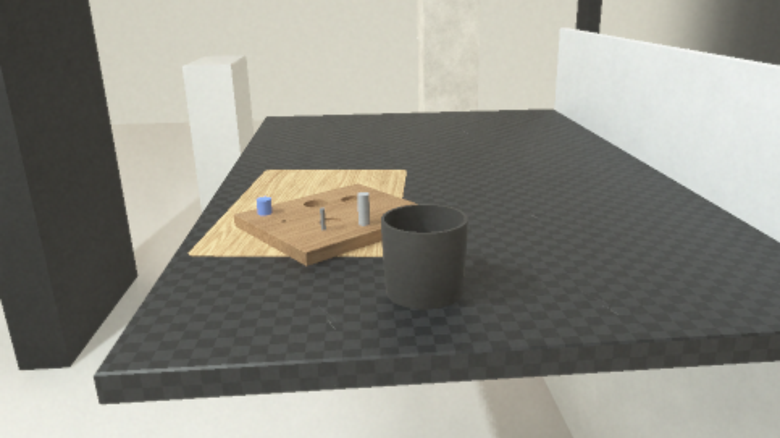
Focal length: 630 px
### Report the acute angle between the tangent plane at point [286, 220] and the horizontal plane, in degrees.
0°.

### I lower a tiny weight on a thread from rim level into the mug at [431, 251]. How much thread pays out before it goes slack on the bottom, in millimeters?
68 millimeters.

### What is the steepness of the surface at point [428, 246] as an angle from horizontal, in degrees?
89°.

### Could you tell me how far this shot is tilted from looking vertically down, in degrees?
70°.

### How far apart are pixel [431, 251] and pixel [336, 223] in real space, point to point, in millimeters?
225 millimeters.

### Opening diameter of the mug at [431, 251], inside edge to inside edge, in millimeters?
75 millimeters.

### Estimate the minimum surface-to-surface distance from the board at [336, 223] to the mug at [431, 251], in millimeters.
77 millimeters.

